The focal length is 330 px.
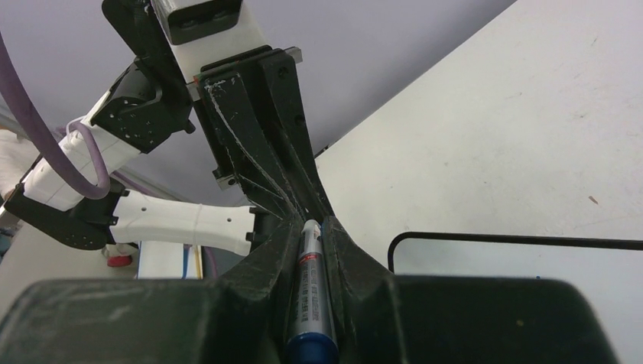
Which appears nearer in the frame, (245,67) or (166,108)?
(245,67)

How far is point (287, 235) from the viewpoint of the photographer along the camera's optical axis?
112 millimetres

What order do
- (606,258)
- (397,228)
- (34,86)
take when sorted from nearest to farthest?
(606,258) → (397,228) → (34,86)

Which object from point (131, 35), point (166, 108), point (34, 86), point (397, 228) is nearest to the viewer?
point (131, 35)

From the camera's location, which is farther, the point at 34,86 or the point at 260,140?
the point at 34,86

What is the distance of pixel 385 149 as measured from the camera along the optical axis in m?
0.64

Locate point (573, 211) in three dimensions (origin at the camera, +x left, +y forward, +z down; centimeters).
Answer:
(-29.6, 39.0, 3.5)

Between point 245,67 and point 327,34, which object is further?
point 327,34

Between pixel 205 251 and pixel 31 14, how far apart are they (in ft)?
1.87

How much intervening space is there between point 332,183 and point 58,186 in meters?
0.45

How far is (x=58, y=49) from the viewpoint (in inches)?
21.77

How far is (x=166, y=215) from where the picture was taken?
0.47m

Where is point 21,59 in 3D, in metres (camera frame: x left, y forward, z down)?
(0.511, 0.552, -0.209)

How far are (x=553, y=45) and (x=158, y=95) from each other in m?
0.58

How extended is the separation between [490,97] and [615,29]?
0.579 feet

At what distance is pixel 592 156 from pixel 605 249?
264mm

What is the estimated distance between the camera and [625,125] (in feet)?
1.31

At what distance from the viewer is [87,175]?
1.180 ft

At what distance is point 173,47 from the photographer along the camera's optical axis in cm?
19.5

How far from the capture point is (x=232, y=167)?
0.25 m

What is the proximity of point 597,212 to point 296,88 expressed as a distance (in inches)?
14.82

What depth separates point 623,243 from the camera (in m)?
0.20

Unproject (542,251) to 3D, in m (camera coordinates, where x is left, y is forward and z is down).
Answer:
(-0.153, 0.228, 0.048)
